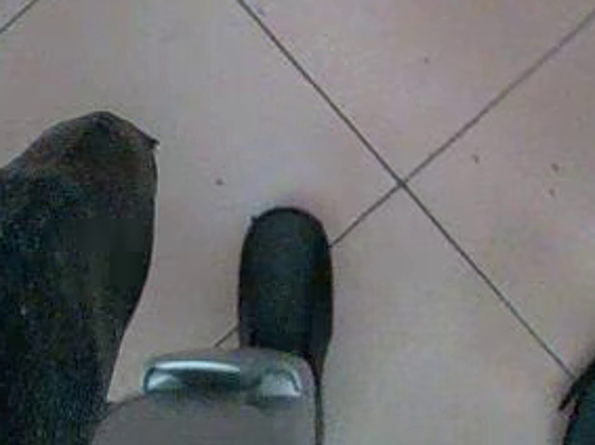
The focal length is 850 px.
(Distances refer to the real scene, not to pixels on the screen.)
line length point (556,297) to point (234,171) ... 10.6 inches.
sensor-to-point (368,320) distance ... 26.4 inches.
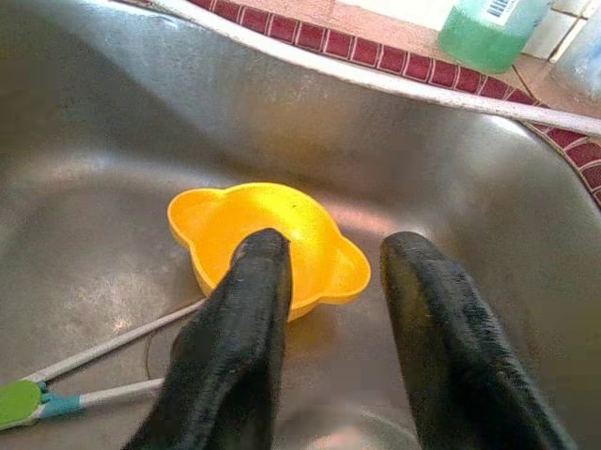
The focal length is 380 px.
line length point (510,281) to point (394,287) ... 8.6 inches.
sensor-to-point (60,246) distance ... 11.0 inches.
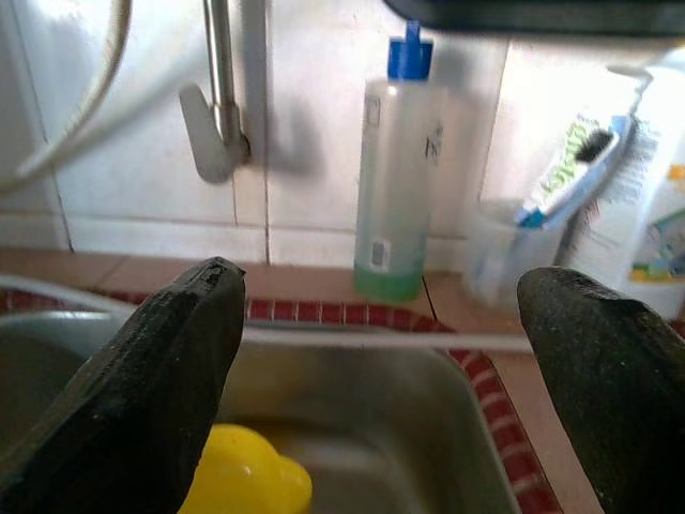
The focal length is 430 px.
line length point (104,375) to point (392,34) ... 13.5 inches.
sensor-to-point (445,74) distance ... 13.5 inches.
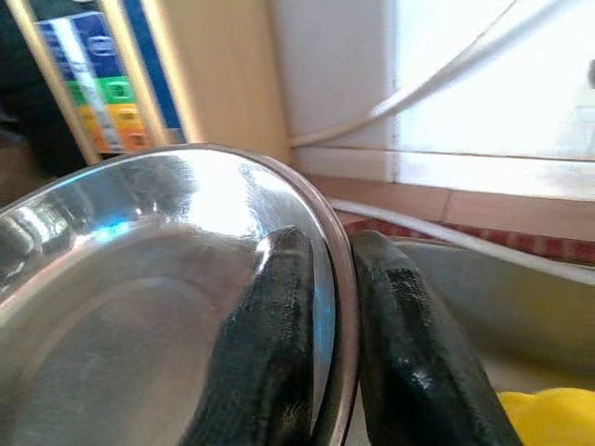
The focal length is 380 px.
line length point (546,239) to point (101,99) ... 14.2 inches.
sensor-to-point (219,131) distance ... 10.8 inches.
